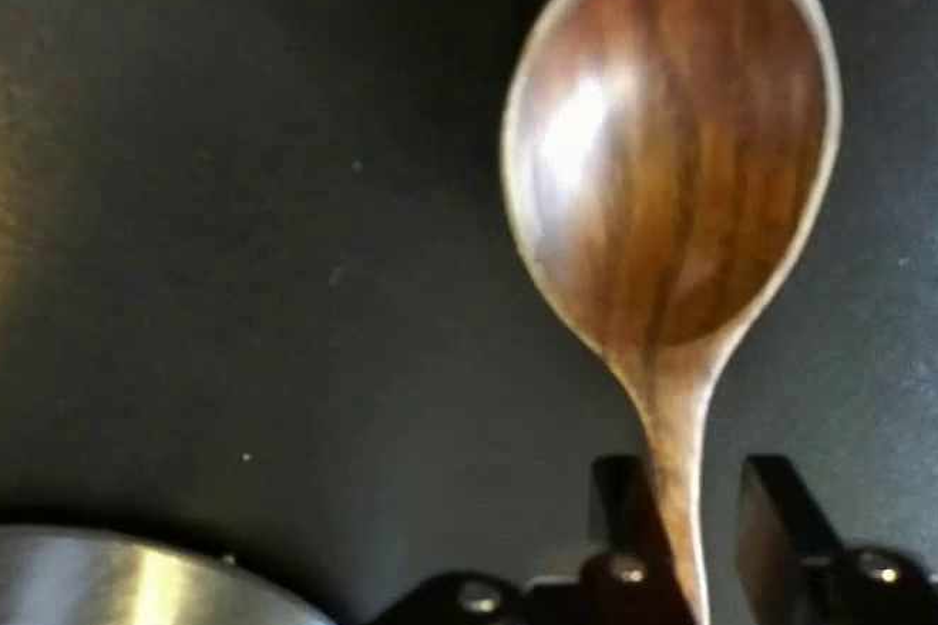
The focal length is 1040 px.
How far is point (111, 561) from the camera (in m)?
0.197
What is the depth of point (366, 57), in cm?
13.5
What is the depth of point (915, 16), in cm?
13.1
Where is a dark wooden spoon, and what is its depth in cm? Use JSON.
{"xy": [675, 145], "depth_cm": 13.1}
